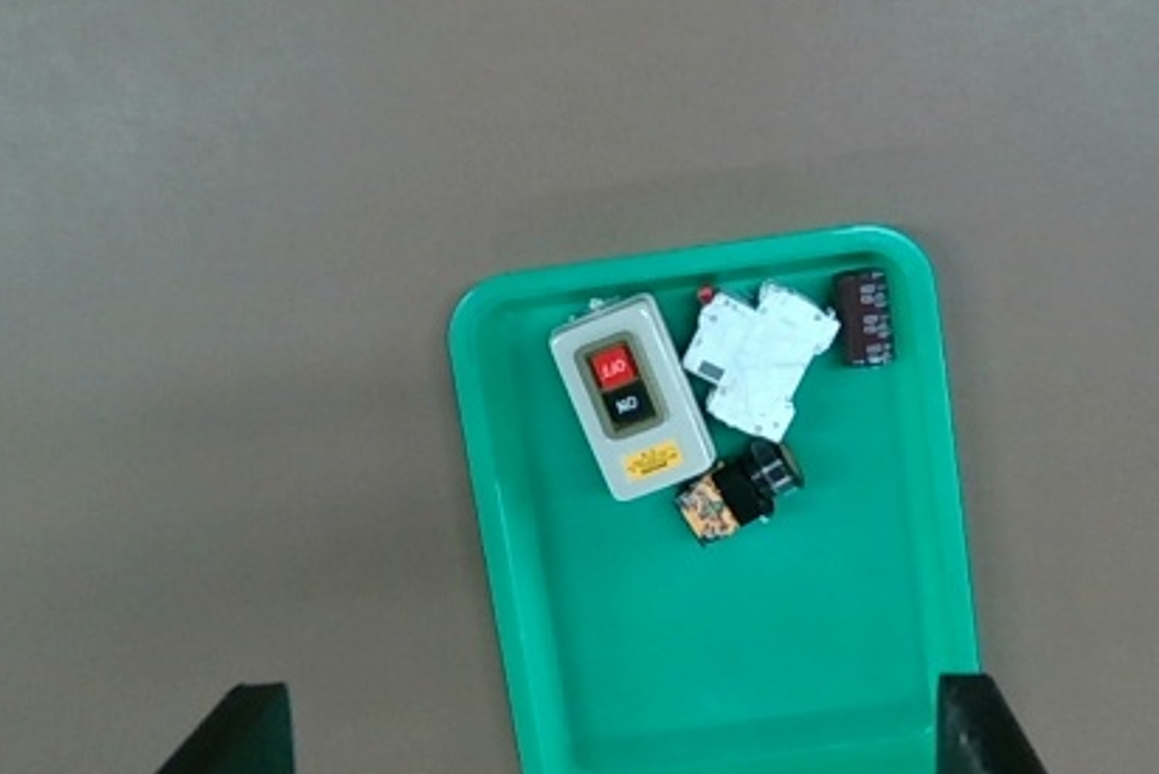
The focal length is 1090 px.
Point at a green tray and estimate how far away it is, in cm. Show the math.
Pixel: (741, 682)
Edges: (486, 565), (961, 504)
Span in the image = √((961 - 486)² + (565 - 504)²) = 479 px
Actual span ≈ 26.3 cm
Distance = focal length · actual span / span in the image = 1090 · 26.3 / 479 = 59.8 cm
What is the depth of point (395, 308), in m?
0.615
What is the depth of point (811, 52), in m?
0.590
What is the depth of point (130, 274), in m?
0.615
